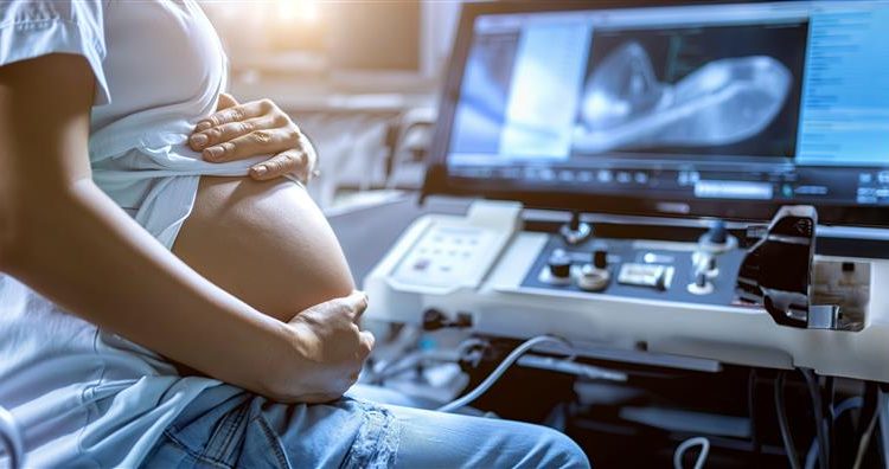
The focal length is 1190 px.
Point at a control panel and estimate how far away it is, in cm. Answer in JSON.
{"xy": [638, 269], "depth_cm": 135.7}
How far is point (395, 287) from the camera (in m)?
1.40
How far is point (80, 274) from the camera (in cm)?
97.1
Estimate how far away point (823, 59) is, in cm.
136.4
